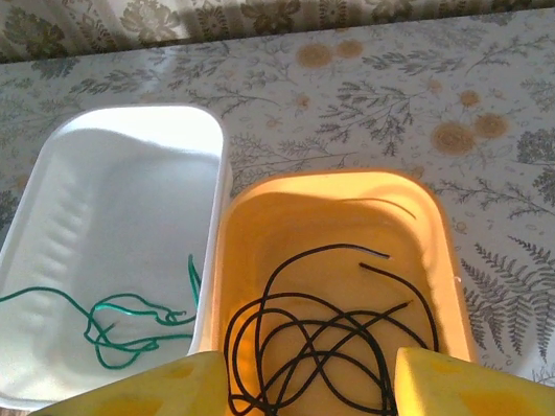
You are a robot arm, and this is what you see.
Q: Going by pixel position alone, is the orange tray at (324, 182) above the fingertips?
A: yes
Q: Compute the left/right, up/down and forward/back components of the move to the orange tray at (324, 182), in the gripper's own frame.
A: 15 mm right, 39 mm down, 228 mm forward
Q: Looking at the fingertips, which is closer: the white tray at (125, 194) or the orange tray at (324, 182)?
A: the orange tray
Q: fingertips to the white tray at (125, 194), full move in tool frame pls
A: 172 mm left, 76 mm down, 294 mm forward
